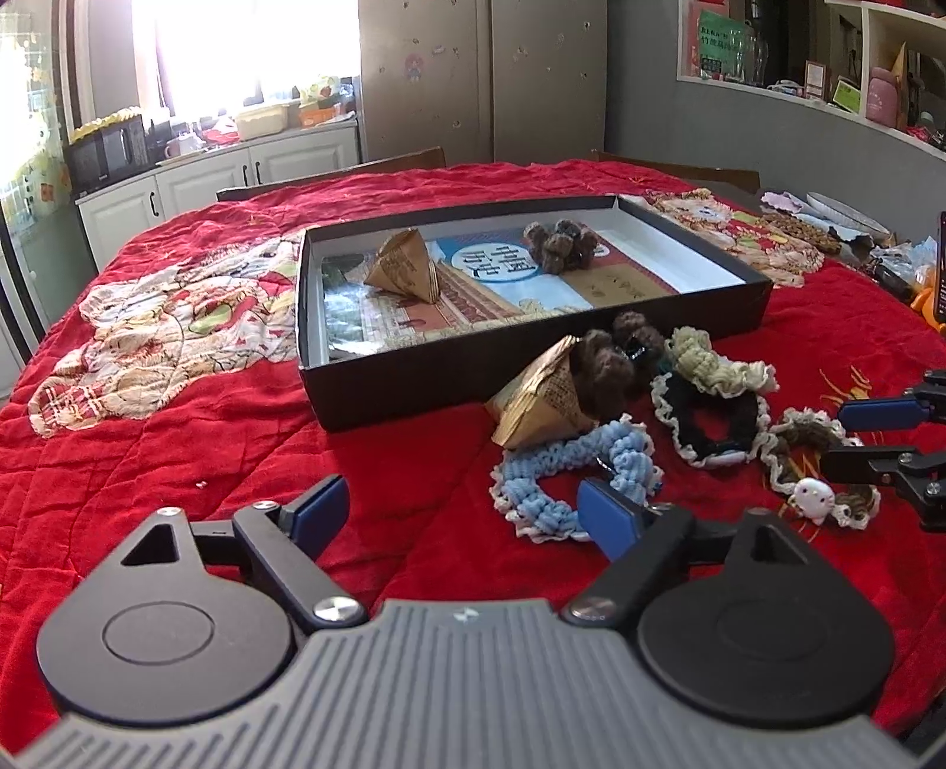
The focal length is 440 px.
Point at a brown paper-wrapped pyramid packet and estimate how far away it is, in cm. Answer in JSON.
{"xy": [402, 268], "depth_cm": 29.5}
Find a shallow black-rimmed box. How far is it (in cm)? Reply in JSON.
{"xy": [724, 297], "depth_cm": 25.0}
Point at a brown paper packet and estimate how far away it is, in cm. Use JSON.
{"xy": [537, 409], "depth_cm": 18.0}
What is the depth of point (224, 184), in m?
1.513
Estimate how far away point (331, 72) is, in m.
1.633
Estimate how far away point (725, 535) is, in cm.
8.3
